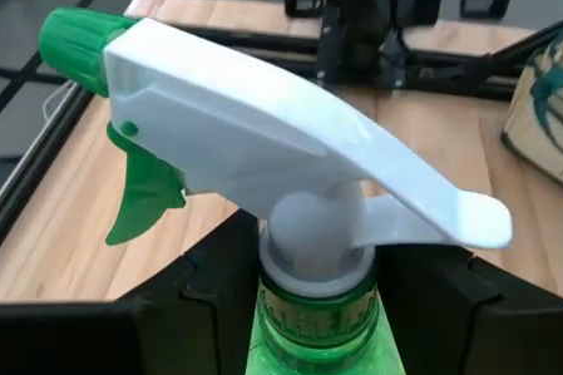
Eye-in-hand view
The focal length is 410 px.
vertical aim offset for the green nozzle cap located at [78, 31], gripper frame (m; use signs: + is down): -0.052
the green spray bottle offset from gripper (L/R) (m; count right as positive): -0.020
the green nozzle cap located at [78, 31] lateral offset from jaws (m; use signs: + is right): -0.047
